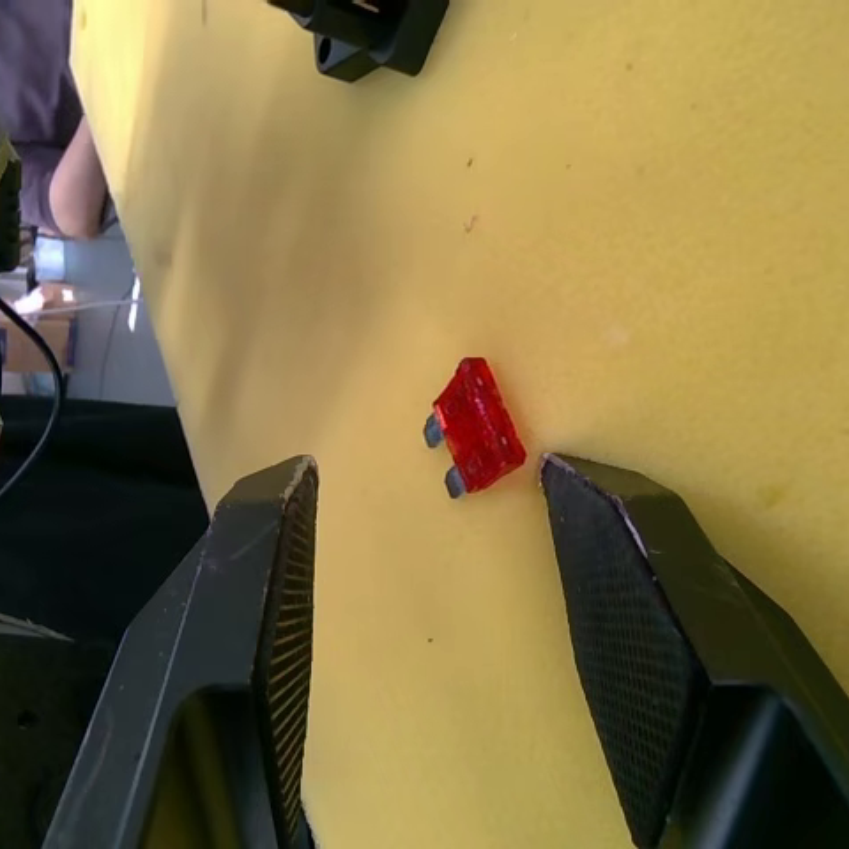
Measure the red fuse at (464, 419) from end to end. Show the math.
Real size ≈ 1.9 cm
Edges: (448, 382), (491, 483)
Size in pixels = √((491 - 448)² + (483 - 382)²) = 110 px
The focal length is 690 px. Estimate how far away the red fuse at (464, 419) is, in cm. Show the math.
Depth = focal length · real size / size in pixels = 690 · 1.9 / 110 = 11.9 cm
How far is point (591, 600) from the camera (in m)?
0.082
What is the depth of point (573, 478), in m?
0.093
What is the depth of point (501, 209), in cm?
11.4
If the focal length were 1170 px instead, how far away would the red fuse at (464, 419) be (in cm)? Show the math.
Depth = focal length · real size / size in pixels = 1170 · 1.9 / 110 = 20.2 cm
